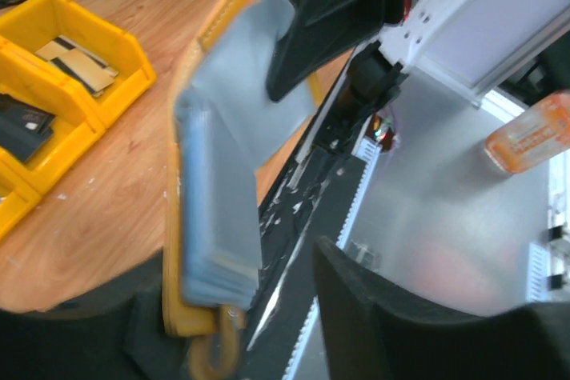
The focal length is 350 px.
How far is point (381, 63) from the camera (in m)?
0.511
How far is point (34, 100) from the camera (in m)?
0.471
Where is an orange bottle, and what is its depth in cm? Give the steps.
Position in the image: (550, 128)
Opposite edges: (530, 108), (554, 155)
Size in the image = √((554 − 530)² + (155 − 108)²) = 53 px
Physical size ≈ 9.6 cm
Depth = focal length × physical size / size in the image = 350 × 9.6 / 53 = 63.4 cm
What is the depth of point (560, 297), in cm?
59.7
